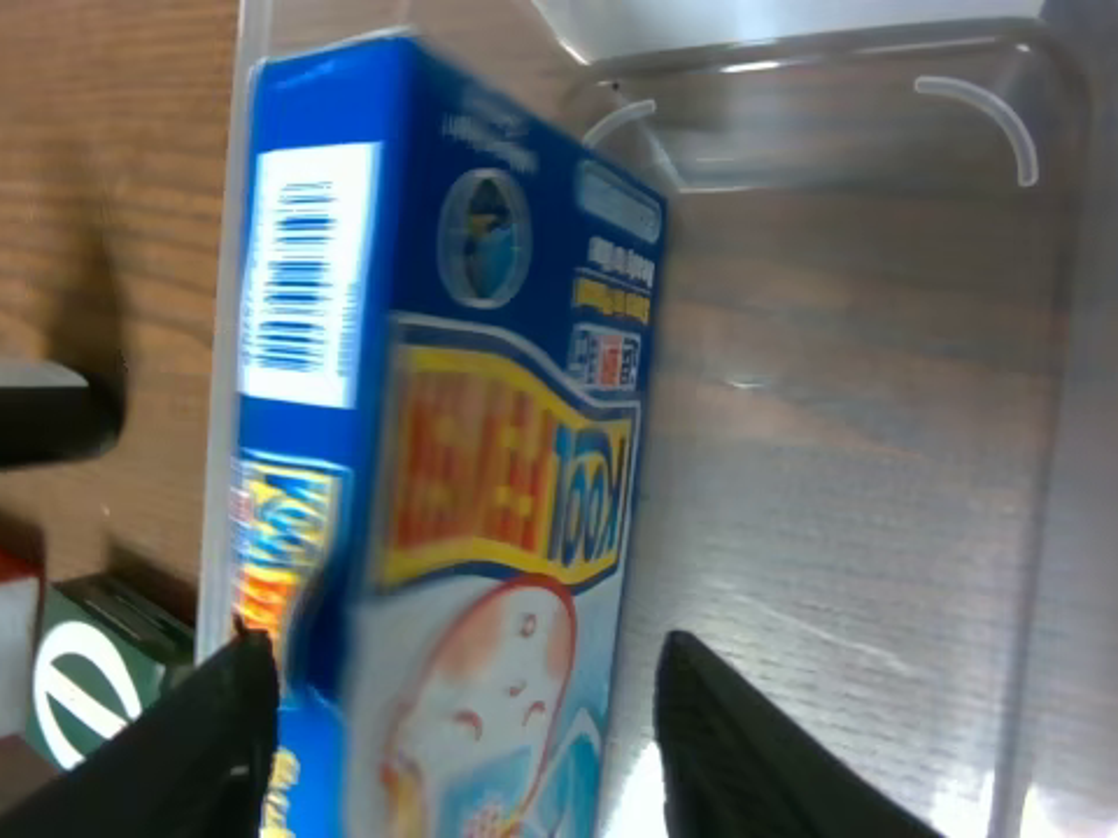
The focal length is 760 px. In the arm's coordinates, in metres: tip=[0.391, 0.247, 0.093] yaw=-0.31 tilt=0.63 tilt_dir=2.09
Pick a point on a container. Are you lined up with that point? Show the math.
Container: pixel (893, 350)
Spot straight below the gripper: (666, 552)
Gap right in the picture ≈ 0.049 m
Gap up in the picture ≈ 0.048 m
Picture right, in the arm's axes = (cos(yaw), sin(yaw)) = (cos(-0.31), sin(-0.31)) = (0.952, -0.305)
Picture up, in the arm's axes = (-sin(yaw), cos(yaw)) = (0.305, 0.952)
Move = gap right × picture right + gap up × picture up = 0.049 × (0.952, -0.305) + 0.048 × (0.305, 0.952) = (0.061, 0.031) m
New position = tip + move = (0.391, 0.247) + (0.061, 0.031) = (0.452, 0.278) m
Distance to move = √(0.061² + 0.031²) = 0.068 m
Lined up (within 0.02 m)? 0.068 ≥ 0.02, so no
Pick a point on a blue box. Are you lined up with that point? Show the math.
Blue box: pixel (453, 420)
Spot straight below the gripper: (666, 552)
Gap right in the picture ≈ -0.012 m
Gap up in the picture ≈ 0.034 m
Picture right, in the arm's axes = (cos(yaw), sin(yaw)) = (cos(-0.31), sin(-0.31)) = (0.952, -0.305)
Picture up, in the arm's axes = (-sin(yaw), cos(yaw)) = (0.305, 0.952)
Move = gap right × picture right + gap up × picture up = -0.012 × (0.952, -0.305) + 0.034 × (0.305, 0.952) = (-0.001, 0.036) m
New position = tip + move = (0.391, 0.247) + (-0.001, 0.036) = (0.390, 0.283) m
Distance to move = √((-0.001)² + 0.036²) = 0.036 m
Lined up (within 0.02 m)? 0.036 ≥ 0.02, so no
